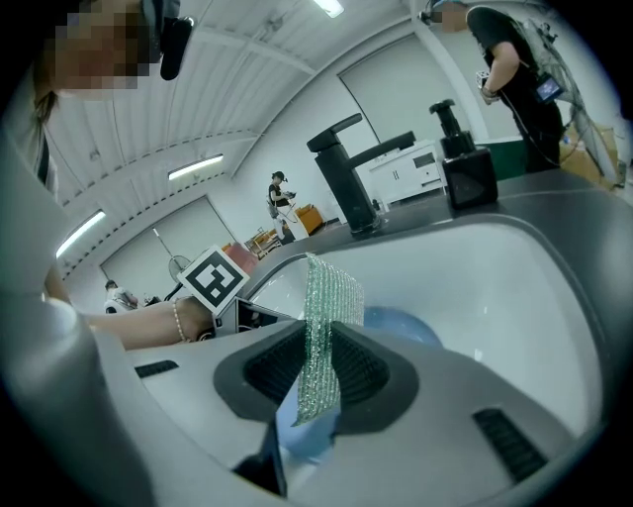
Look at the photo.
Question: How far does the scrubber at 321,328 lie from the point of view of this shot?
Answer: Depth: 0.103 metres.

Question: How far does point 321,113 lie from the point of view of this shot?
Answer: Depth: 2.139 metres.

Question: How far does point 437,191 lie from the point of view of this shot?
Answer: Depth: 1.763 metres.

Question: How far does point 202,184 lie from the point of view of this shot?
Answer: Depth: 3.470 metres.

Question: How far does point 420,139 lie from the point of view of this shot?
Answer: Depth: 1.747 metres.

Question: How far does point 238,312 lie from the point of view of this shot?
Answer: Depth: 0.184 metres.

